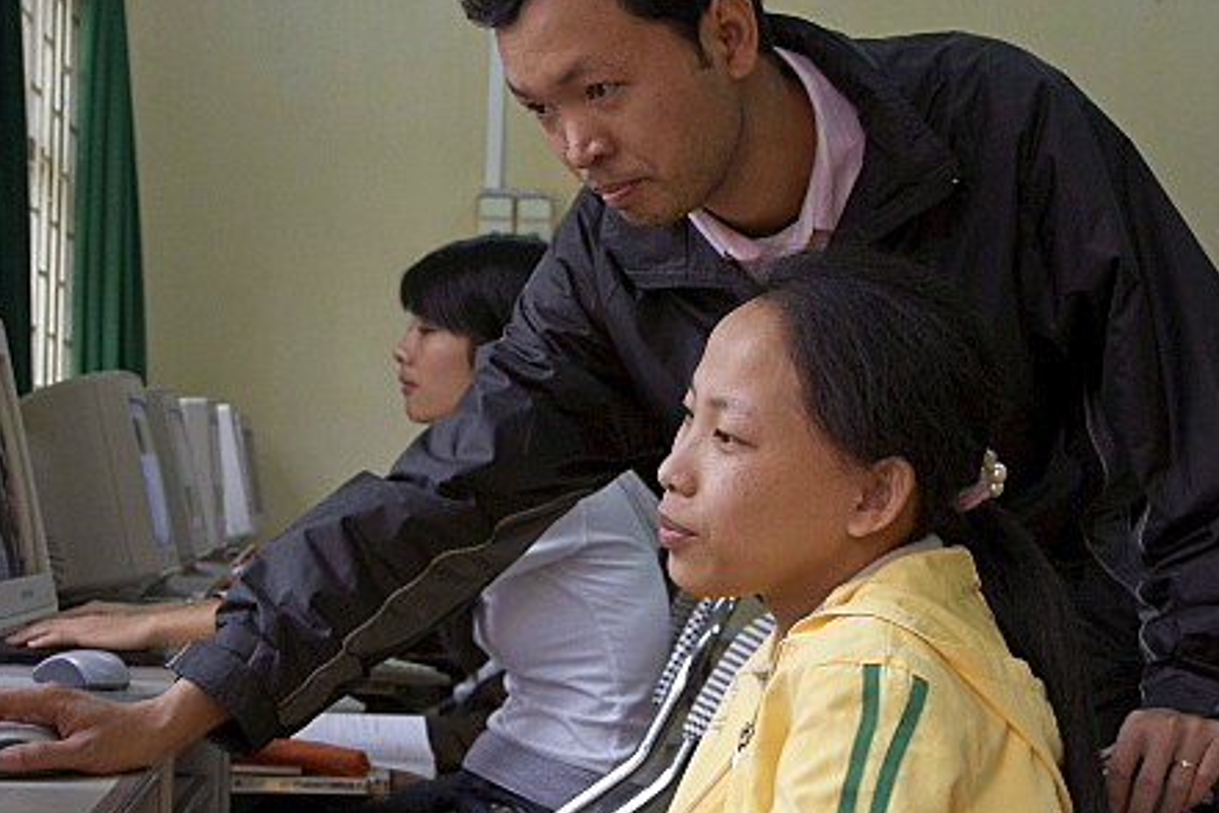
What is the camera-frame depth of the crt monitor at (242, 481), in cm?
575.2
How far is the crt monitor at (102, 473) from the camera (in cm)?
304.1
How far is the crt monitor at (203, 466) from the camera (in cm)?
482.8
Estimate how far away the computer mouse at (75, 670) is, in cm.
201.6
